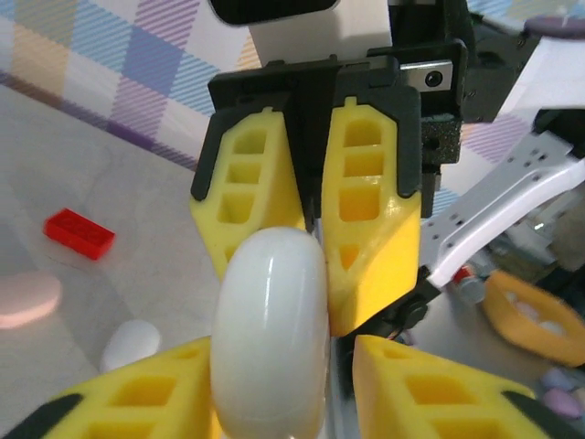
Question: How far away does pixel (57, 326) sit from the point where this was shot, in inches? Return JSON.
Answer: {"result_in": 13}

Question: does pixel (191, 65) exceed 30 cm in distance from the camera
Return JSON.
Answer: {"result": true}

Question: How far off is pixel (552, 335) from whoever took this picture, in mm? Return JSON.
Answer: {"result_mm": 667}

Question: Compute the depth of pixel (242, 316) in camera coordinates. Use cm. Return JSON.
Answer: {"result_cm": 7}

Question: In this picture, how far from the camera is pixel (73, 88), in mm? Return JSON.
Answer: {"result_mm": 642}

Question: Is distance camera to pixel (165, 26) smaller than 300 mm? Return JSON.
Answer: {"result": false}

